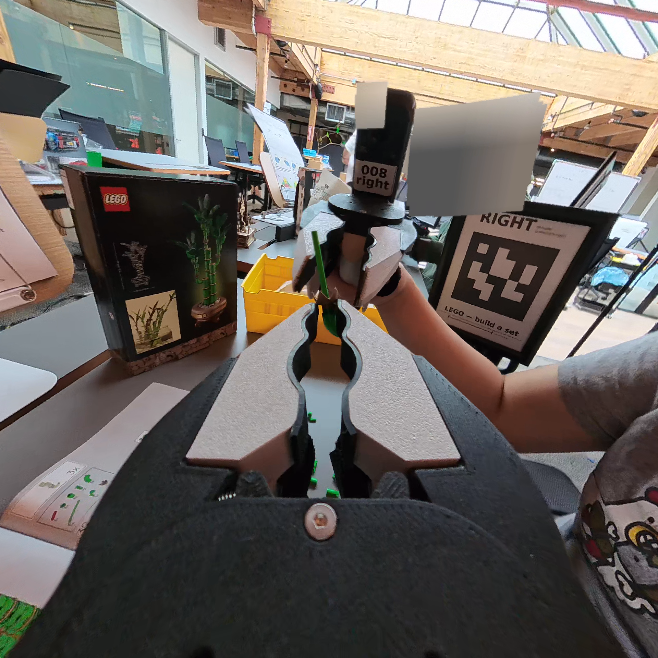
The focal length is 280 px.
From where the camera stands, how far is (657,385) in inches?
10.20

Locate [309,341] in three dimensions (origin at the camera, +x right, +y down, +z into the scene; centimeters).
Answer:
(-0.8, 0.5, 10.9)

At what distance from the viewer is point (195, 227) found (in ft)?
1.268

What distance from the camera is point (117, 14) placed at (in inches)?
149.15

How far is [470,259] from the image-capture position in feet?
1.949

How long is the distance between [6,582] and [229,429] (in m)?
0.294

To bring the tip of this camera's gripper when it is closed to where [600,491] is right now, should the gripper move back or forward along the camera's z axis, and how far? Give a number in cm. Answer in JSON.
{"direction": "forward", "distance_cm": 13.2}

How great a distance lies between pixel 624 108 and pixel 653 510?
802.4 cm

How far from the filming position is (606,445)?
0.304 meters

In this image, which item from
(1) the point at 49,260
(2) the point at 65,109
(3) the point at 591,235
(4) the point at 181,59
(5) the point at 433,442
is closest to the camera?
(5) the point at 433,442

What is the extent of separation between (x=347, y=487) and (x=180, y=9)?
7.458 meters

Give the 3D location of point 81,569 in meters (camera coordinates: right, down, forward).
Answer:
(-0.043, 0.042, 0.048)

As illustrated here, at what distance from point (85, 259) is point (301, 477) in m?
0.373

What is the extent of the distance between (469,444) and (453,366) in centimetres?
31.8

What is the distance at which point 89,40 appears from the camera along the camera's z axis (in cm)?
353.8

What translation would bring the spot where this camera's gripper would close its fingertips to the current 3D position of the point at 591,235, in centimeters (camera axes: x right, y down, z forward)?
(44.1, -14.2, 31.0)

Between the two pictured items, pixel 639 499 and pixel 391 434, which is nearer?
pixel 391 434

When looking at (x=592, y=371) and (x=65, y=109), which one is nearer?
(x=592, y=371)

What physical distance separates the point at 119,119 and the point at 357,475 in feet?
19.518

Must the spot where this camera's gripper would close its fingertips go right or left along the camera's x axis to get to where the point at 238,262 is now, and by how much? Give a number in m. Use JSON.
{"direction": "left", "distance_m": 0.269}

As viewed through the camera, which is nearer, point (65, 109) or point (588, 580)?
point (588, 580)

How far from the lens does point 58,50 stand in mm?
3245

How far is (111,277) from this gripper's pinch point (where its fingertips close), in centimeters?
31.4

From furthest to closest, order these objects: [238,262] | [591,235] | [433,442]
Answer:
[238,262] → [591,235] → [433,442]

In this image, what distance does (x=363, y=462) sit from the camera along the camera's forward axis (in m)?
0.072

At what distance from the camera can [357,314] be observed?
120 millimetres

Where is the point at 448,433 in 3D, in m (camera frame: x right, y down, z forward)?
(0.030, 0.026, 0.070)
